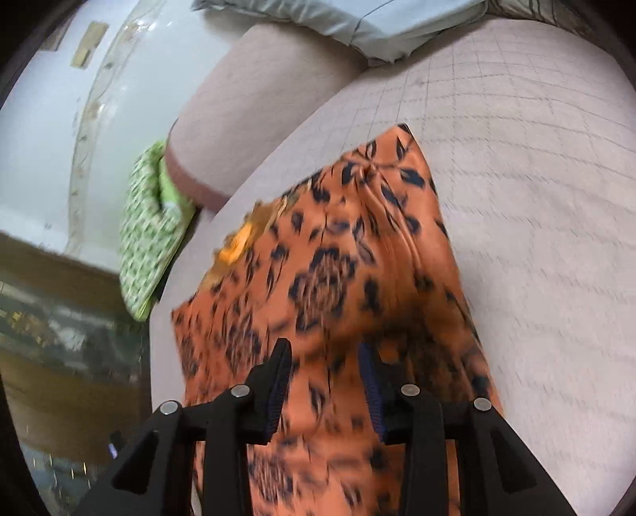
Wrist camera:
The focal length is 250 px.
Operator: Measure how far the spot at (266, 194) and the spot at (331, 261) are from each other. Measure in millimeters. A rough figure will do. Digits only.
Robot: 225
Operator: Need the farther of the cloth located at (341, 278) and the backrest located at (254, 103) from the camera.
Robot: backrest
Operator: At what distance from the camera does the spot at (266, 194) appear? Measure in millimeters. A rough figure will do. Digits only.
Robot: 371
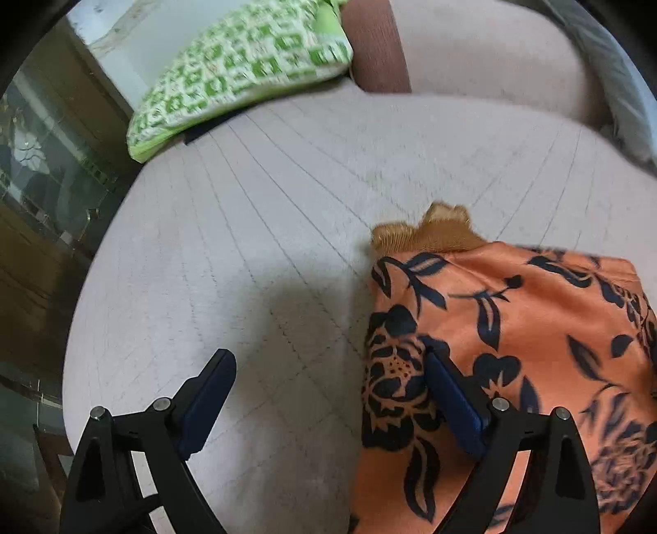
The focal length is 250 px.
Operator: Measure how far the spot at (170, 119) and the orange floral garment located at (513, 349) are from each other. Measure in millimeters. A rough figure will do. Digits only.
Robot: 572
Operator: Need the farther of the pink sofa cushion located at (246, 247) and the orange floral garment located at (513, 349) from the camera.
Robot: pink sofa cushion
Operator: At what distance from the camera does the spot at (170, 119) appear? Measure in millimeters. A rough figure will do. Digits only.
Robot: 338
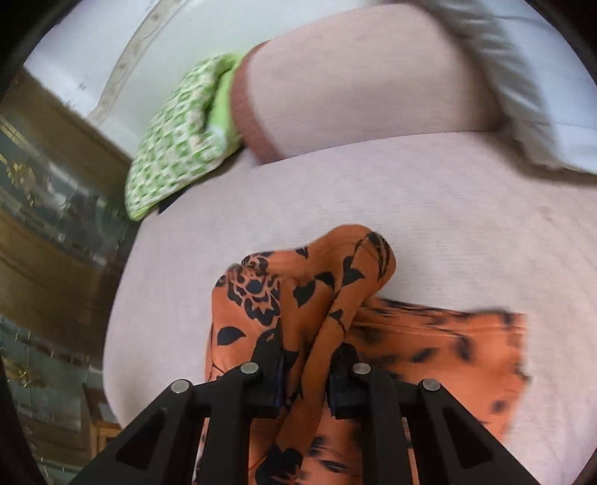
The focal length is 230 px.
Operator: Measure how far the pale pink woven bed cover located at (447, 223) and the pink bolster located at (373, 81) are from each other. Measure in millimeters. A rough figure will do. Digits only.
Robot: 246
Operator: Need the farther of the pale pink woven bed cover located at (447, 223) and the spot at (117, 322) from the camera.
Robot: spot at (117, 322)
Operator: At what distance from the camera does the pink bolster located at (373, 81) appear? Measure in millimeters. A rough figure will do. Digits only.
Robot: 261
